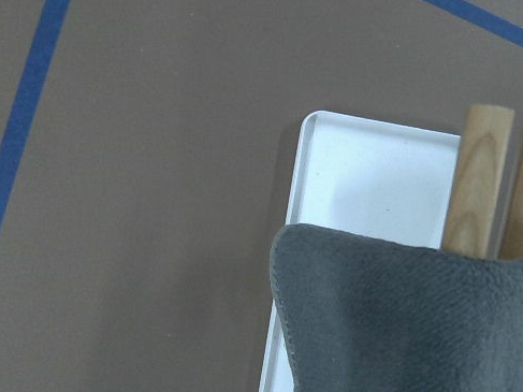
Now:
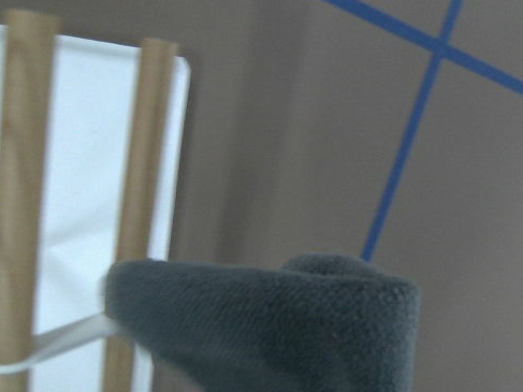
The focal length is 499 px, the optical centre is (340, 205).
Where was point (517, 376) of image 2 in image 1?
out of view
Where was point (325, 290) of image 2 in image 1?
moved
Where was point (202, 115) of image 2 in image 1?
hidden
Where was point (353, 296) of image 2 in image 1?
moved
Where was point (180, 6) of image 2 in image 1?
[475, 90]
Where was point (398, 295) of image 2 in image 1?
moved
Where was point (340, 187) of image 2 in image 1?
out of view
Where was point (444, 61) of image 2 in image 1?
out of view
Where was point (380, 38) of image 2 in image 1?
out of view
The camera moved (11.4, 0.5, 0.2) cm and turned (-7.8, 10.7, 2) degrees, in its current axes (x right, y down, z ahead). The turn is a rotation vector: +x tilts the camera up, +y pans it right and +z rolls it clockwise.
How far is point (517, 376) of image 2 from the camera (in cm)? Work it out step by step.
In image 1: out of view, so can't triangulate
Depth ≈ 50.9 cm
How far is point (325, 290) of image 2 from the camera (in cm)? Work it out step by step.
In image 1: it moved, so can't triangulate
Depth ≈ 13.6 cm
